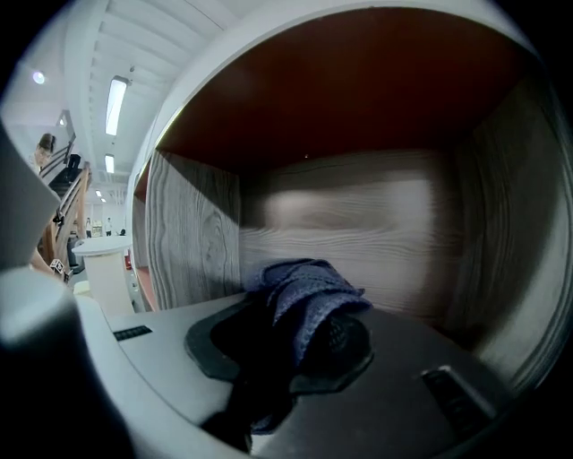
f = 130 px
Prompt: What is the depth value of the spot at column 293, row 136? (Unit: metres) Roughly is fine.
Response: Estimated at 0.12 m.

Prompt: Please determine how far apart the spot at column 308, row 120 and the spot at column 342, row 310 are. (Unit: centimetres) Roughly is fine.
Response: Somewhere around 14 cm.

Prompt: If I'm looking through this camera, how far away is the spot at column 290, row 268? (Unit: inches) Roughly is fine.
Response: About 4 in.

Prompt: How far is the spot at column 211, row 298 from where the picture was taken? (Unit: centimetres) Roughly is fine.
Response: Close to 17 cm.

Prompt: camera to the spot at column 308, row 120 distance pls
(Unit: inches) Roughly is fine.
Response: Looks like 4 in.

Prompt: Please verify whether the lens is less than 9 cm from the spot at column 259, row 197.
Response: no

